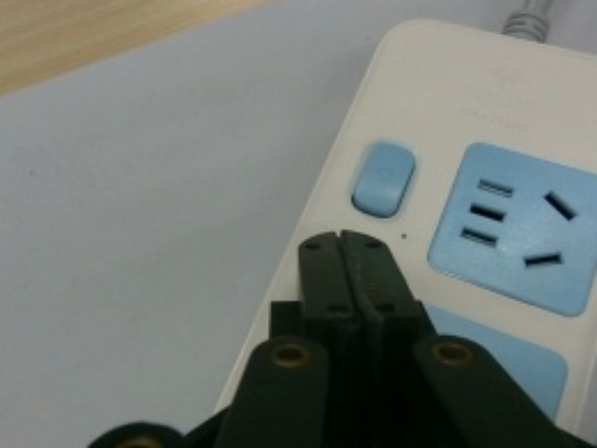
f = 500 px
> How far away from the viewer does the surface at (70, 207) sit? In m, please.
The distance from the camera to the surface at (70, 207) is 0.168m.
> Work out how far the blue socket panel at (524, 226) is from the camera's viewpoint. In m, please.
Looking through the camera, the blue socket panel at (524, 226) is about 0.111m away.
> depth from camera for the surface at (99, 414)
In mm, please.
Along the camera's viewing axis, the surface at (99, 414) is 141mm out.
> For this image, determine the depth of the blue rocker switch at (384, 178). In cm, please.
Measured from the camera, the blue rocker switch at (384, 178) is 11.9cm away.
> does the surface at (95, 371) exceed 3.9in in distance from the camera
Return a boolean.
True
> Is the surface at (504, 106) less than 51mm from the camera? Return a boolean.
False
